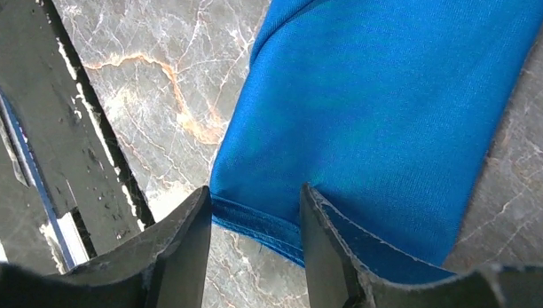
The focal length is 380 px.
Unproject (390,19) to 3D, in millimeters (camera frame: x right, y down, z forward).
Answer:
(43, -48, 138)

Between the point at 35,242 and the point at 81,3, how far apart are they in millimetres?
146

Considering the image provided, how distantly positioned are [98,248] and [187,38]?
12.6 cm

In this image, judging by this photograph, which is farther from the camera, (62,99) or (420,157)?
(62,99)

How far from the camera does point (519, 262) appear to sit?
0.419ft

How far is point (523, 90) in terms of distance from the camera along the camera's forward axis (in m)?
0.126

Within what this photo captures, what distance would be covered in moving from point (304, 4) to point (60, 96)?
0.513ft

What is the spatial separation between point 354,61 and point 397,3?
2.5cm

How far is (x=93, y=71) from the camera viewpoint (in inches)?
8.24

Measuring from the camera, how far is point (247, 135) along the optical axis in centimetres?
15.4

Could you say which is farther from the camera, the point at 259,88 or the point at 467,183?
the point at 259,88

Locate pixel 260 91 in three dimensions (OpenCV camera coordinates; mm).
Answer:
(-4, -25, 152)

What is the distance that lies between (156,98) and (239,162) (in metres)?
0.065

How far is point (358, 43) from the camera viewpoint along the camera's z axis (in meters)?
0.143

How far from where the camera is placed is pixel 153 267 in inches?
2.87

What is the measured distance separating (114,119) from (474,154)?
171 millimetres

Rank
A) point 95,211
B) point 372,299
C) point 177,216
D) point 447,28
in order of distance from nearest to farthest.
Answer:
1. point 372,299
2. point 177,216
3. point 447,28
4. point 95,211

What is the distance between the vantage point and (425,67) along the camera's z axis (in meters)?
0.134

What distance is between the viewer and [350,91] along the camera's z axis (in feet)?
0.473

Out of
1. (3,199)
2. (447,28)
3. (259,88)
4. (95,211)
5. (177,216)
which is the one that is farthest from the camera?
(3,199)

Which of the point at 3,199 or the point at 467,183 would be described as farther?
the point at 3,199

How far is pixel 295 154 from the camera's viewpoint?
0.153 meters

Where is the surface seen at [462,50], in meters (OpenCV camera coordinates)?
(0.064, -0.035, 0.129)
